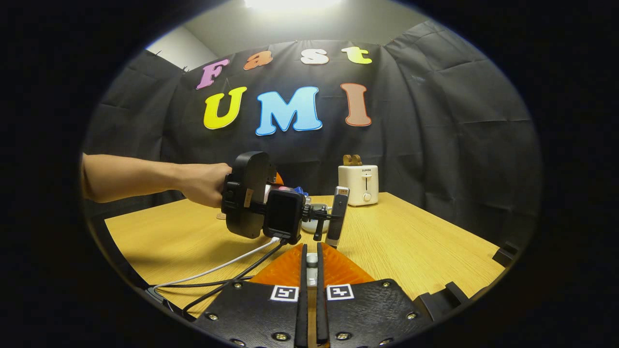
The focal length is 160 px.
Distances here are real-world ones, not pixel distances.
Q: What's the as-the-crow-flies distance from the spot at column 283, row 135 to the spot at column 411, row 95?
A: 78.6 centimetres
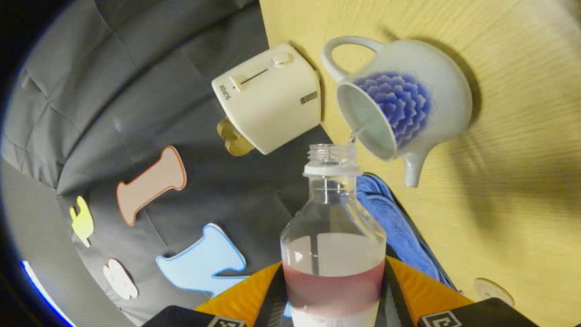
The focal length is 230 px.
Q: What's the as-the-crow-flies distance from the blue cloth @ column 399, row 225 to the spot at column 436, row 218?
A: 13.2 centimetres
